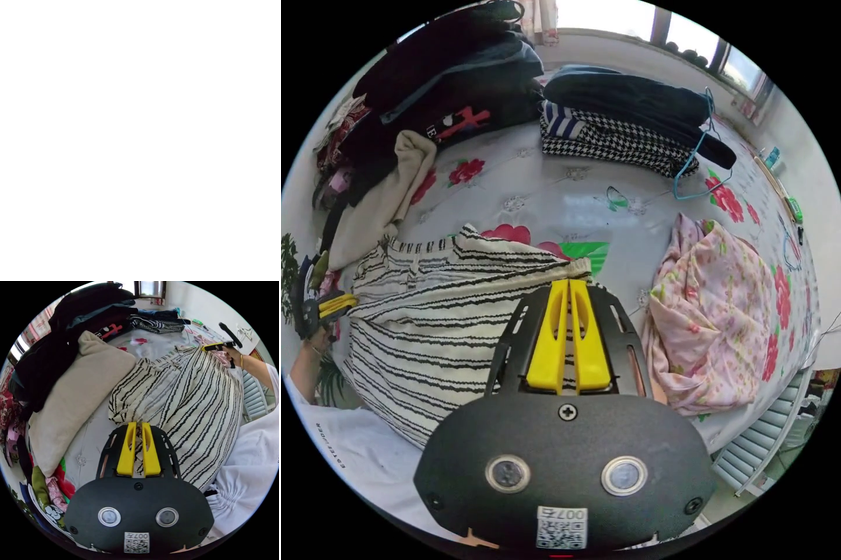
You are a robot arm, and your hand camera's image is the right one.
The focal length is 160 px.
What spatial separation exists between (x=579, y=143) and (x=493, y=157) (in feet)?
0.618

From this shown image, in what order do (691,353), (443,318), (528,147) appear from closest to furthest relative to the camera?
(691,353), (443,318), (528,147)

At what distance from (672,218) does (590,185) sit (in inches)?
6.12

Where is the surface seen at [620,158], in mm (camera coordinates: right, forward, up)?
(114, 244, 239)

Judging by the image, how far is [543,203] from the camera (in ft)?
0.801

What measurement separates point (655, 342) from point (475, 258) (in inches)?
10.52

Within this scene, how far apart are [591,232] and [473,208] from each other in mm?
208

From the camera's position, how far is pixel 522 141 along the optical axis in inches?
11.20

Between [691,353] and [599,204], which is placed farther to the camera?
[599,204]

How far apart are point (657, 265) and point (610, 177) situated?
7.07 inches

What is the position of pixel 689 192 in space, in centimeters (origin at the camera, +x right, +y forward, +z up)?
(27.6, 25.2, 19.5)

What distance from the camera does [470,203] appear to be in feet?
0.825

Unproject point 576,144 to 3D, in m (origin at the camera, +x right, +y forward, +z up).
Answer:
(0.029, 0.237, 0.257)

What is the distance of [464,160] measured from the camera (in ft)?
0.919

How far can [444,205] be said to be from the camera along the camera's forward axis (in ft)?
0.837

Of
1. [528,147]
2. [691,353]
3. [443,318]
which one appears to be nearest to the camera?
[691,353]

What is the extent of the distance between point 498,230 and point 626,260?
0.649 feet

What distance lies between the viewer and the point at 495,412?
0.138 feet

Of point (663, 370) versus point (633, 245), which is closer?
point (663, 370)

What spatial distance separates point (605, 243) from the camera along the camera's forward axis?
22.7 centimetres

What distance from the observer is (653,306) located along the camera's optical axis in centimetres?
17.5

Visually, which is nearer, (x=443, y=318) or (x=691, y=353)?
(x=691, y=353)

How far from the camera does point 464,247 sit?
0.219 metres
